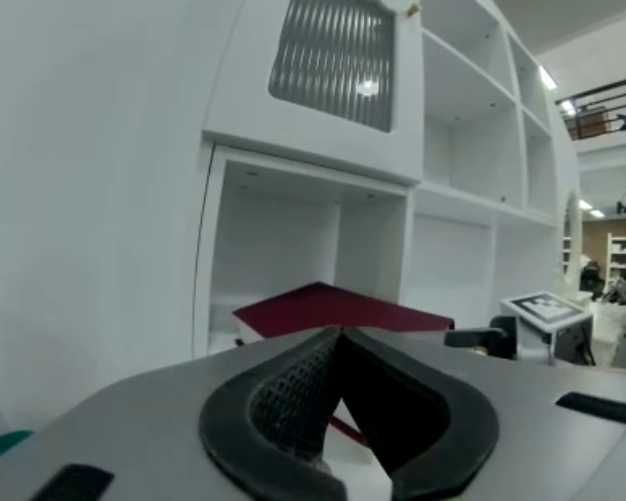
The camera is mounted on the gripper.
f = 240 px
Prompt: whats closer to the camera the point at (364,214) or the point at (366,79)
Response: point at (366,79)

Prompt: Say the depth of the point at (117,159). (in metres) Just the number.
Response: 0.239

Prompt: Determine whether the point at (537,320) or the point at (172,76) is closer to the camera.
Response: point at (537,320)

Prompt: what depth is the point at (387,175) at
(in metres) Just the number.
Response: 0.306

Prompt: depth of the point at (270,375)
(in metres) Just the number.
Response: 0.074

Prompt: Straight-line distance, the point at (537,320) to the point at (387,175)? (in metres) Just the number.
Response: 0.238

